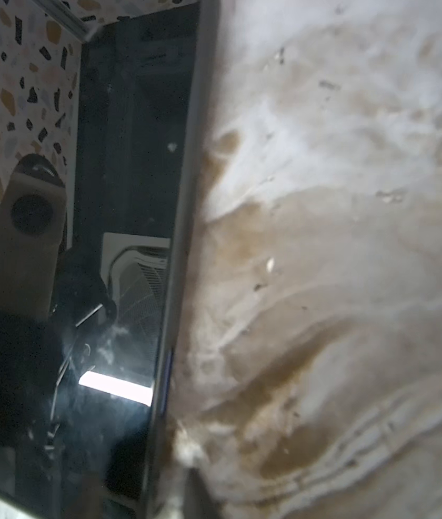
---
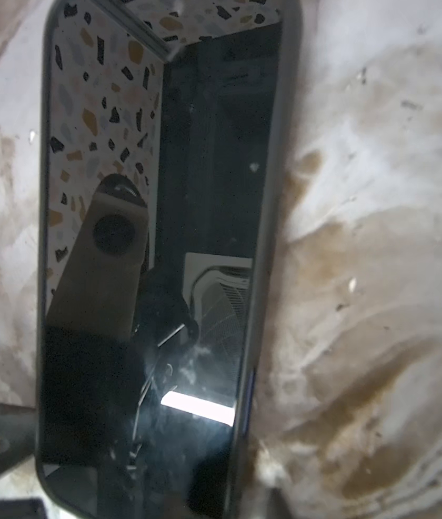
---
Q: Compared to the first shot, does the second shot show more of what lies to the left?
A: yes
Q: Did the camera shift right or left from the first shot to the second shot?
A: left
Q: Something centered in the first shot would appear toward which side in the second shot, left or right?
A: right
